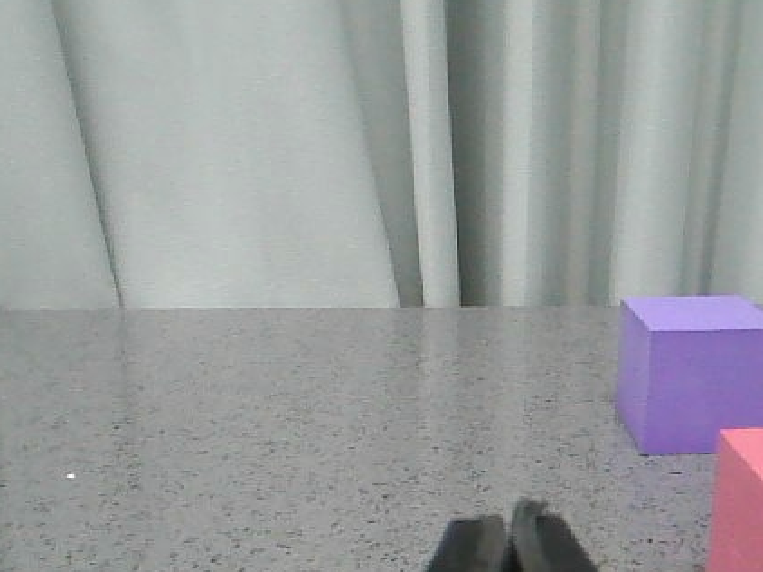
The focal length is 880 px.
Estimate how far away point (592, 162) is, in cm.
65.7
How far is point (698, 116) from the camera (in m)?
0.64
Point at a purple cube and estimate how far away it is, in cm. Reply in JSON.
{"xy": [702, 359], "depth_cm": 39.1}
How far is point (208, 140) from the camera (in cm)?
61.2
